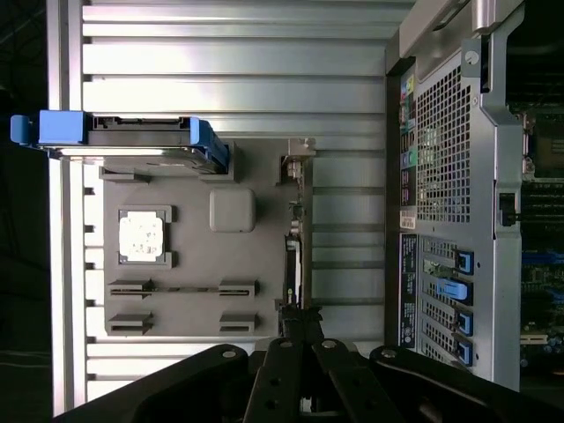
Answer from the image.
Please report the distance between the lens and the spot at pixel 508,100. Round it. 35cm from the camera.
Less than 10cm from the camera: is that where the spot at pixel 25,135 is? no
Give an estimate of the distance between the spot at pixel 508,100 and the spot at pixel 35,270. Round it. Roughly 153cm.
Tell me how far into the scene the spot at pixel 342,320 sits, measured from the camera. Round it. 37cm, roughly.
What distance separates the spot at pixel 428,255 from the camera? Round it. It's 33cm away.
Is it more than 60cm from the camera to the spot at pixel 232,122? no
